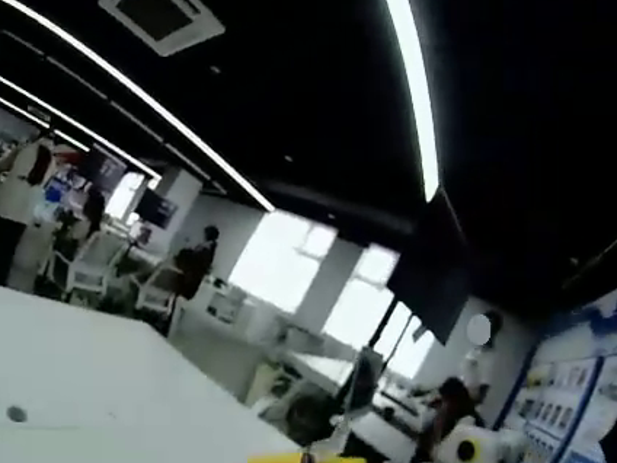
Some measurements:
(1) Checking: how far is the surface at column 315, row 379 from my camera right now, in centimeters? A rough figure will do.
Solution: 201
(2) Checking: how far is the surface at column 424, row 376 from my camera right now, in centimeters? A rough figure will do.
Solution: 398
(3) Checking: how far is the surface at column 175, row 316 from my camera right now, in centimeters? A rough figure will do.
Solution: 116
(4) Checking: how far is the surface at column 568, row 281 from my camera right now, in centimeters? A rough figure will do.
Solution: 290
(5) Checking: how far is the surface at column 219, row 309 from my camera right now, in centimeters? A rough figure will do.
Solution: 432
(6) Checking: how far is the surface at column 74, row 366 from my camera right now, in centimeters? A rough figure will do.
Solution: 51
